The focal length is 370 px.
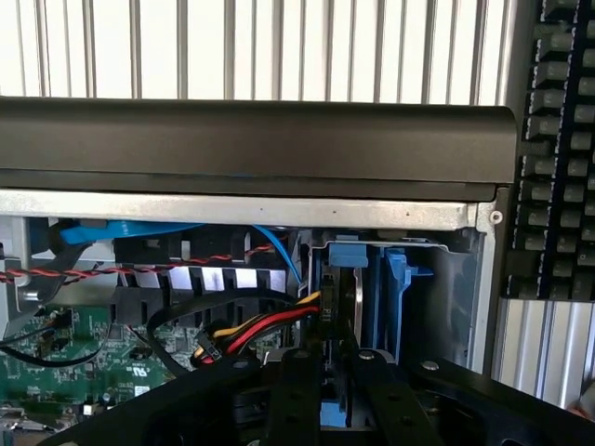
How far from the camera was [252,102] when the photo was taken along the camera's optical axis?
14.4 centimetres

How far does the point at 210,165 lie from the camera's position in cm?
14.0

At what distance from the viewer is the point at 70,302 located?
32.5cm

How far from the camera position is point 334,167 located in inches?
5.43

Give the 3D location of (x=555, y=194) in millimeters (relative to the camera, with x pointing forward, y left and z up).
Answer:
(274, -196, 25)

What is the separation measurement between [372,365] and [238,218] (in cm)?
7.4

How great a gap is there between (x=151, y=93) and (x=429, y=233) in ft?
0.88

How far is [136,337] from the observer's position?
31.7 centimetres

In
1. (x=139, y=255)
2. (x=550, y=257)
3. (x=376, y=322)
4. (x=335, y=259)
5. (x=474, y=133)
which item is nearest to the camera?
(x=474, y=133)

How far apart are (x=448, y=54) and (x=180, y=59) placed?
0.738ft

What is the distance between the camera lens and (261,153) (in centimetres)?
13.9

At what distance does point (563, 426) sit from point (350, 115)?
4.36 inches

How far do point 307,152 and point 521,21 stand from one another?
0.27m

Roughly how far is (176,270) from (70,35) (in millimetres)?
240

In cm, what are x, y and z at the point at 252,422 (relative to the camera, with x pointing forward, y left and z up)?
(9.8, 1.2, -5.3)

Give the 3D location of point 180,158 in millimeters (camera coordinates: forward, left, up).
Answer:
(140, 45, 26)

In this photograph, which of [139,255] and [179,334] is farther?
[179,334]

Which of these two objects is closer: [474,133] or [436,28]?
[474,133]

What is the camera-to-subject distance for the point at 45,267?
175 millimetres

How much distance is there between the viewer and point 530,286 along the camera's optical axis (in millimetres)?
286

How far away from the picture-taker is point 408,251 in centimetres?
19.4

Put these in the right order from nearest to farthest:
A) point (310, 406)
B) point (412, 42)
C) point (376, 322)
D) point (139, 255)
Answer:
point (310, 406) → point (376, 322) → point (139, 255) → point (412, 42)

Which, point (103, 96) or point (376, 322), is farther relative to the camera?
point (103, 96)
